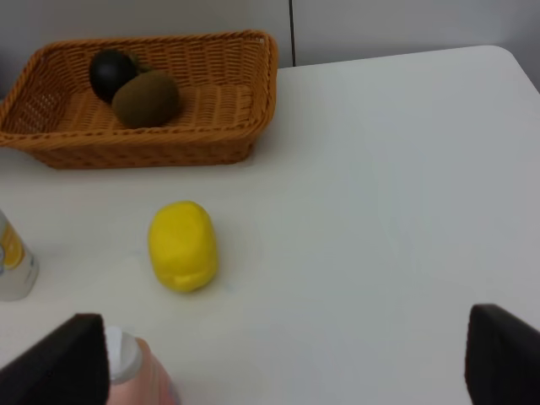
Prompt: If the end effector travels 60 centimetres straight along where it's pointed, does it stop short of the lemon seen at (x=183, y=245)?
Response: Nope

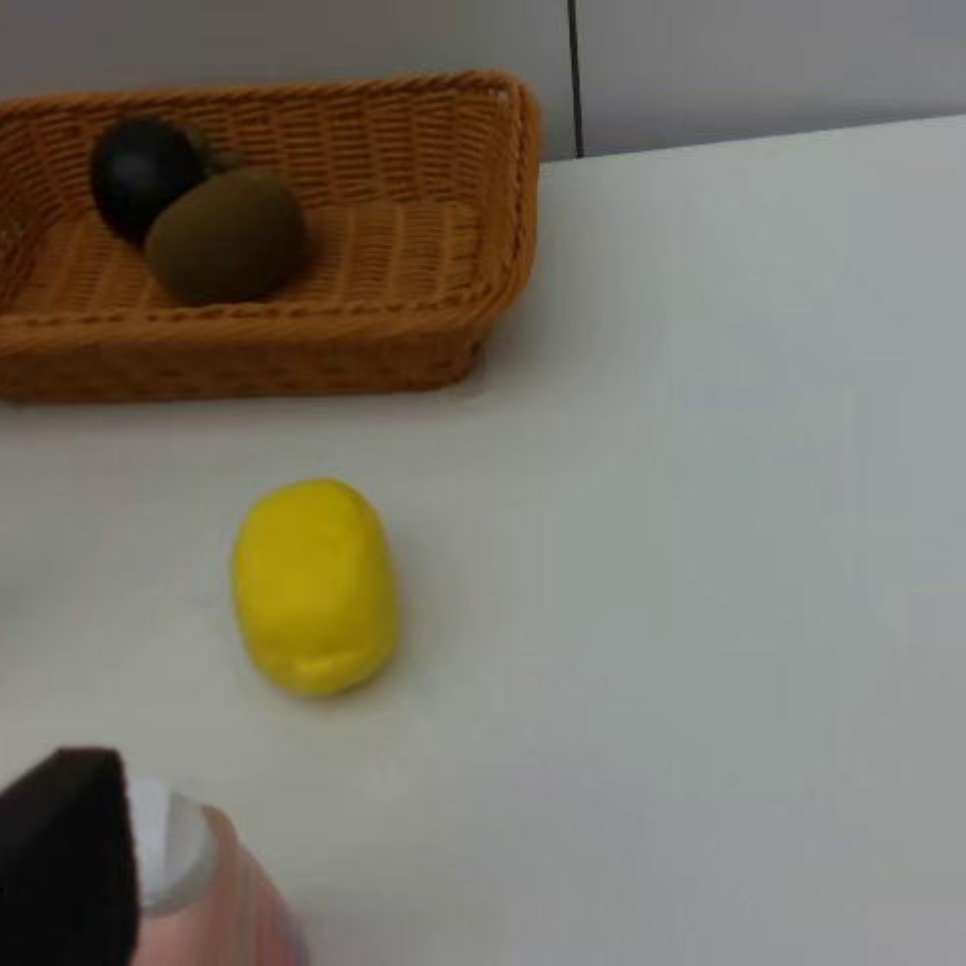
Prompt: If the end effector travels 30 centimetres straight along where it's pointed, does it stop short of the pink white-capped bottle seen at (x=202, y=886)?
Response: Nope

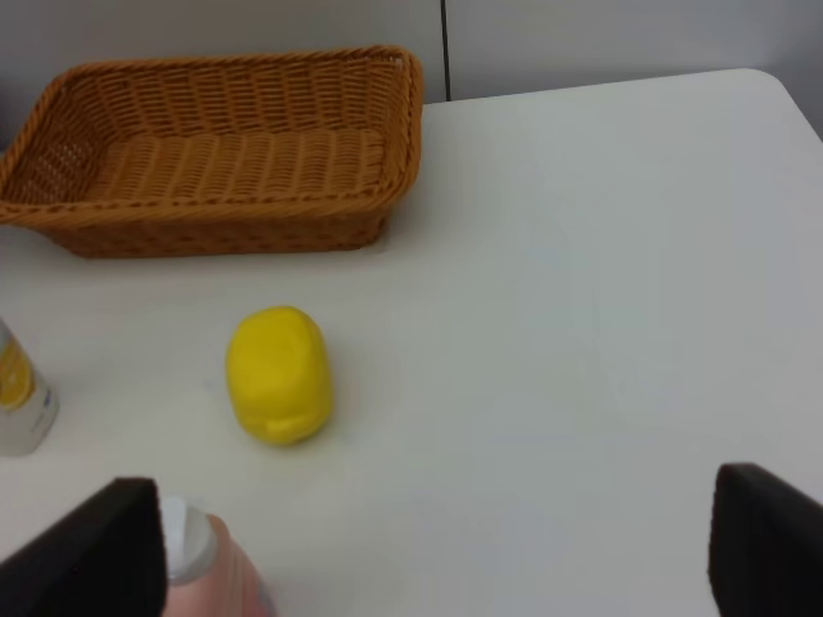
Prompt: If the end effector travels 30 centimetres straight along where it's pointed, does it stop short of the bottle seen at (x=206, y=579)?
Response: Nope

